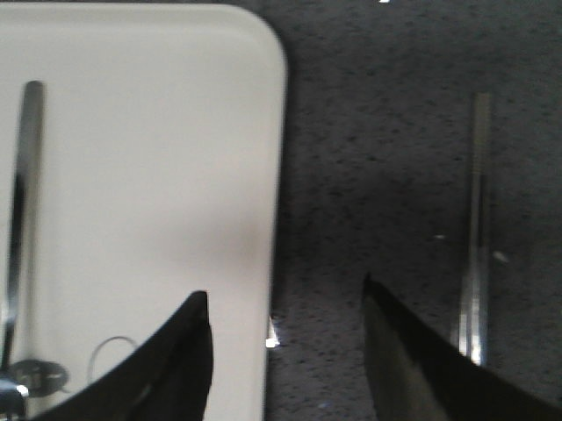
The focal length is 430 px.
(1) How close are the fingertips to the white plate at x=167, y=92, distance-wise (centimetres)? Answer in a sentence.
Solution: It's 14.4 centimetres.
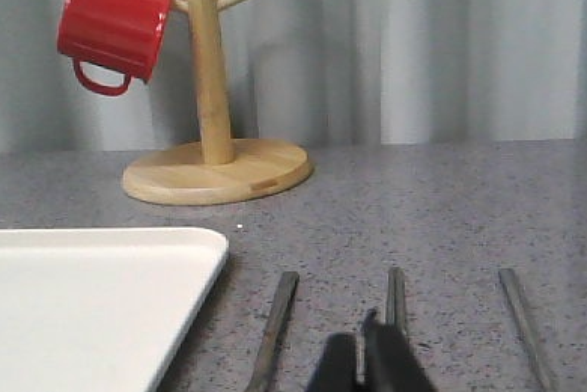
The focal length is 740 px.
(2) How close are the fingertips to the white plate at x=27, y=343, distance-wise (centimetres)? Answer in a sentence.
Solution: It's 28.9 centimetres.
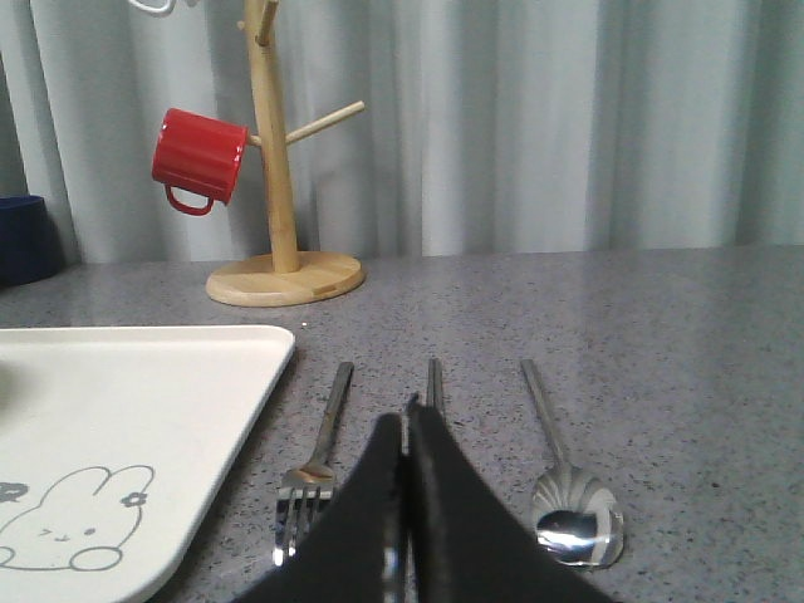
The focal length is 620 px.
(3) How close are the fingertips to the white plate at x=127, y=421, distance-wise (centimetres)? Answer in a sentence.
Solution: It's 28.9 centimetres.
